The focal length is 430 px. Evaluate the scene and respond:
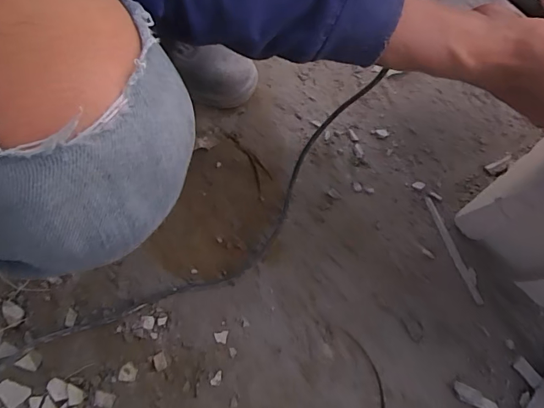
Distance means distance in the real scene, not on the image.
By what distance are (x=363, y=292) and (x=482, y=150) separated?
0.277 metres

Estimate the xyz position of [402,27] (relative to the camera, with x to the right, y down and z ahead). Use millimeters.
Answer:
(85, -116, 278)

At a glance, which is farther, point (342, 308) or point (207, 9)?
point (342, 308)

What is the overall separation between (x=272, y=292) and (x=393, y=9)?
0.392m

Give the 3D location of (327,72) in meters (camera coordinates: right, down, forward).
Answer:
(0.084, -0.206, 0.657)

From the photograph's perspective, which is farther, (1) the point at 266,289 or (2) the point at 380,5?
(1) the point at 266,289

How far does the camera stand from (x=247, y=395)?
53.6 cm

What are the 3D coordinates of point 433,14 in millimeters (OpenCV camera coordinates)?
(105, -124, 277)

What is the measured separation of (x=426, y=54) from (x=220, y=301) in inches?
15.28

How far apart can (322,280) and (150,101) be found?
0.452 meters

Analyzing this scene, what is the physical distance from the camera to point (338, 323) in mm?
571

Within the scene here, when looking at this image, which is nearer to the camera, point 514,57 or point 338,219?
point 514,57

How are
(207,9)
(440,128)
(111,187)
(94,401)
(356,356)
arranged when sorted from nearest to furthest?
1. (111,187)
2. (207,9)
3. (94,401)
4. (356,356)
5. (440,128)

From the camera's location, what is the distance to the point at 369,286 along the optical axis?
0.587 meters

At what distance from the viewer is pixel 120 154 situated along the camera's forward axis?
0.162 meters

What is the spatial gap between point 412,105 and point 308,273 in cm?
29.6

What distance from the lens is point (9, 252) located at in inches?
7.11

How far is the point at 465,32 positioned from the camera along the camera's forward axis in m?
0.274

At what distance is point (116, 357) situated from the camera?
52.1 centimetres

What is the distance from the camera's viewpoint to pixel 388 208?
24.10 inches

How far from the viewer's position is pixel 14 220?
0.161m

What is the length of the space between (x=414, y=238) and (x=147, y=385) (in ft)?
1.257

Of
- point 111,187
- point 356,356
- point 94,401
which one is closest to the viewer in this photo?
point 111,187
